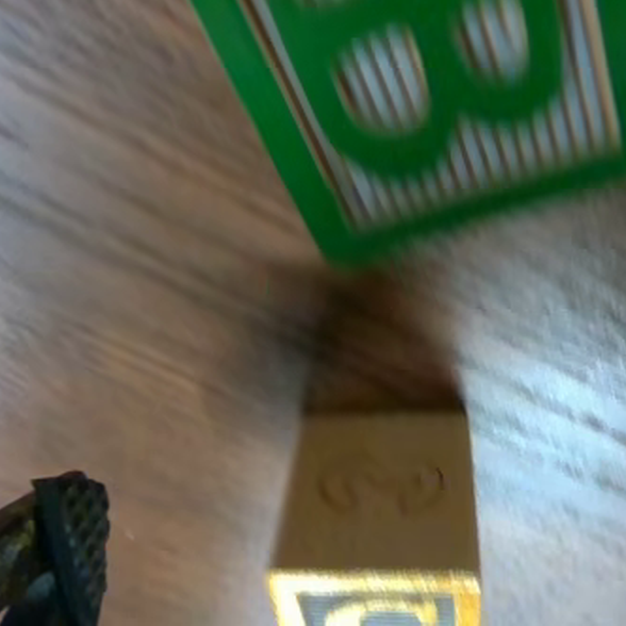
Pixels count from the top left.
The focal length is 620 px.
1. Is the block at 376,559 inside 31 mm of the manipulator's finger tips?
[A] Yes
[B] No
A
